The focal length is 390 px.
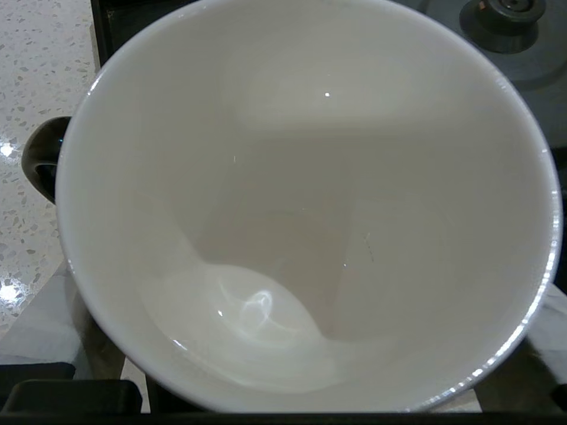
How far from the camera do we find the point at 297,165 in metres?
0.128

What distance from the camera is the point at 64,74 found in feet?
0.715

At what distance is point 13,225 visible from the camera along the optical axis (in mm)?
178

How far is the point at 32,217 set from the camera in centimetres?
18.0

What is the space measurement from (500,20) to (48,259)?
244 mm

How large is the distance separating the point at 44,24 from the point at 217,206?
8.10 inches

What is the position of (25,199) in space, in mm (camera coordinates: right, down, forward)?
(-131, -7, 184)

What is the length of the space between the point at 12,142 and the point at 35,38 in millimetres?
80

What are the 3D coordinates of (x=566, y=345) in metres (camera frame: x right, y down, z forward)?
(0.055, 0.026, 0.080)

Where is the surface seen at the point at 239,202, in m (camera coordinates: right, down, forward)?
(-0.016, -0.003, 0.133)

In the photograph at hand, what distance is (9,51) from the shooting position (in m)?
0.224

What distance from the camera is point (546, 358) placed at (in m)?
0.078

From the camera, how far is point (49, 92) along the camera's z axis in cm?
21.2

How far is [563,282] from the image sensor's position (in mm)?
174

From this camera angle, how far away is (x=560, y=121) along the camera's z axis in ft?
0.626
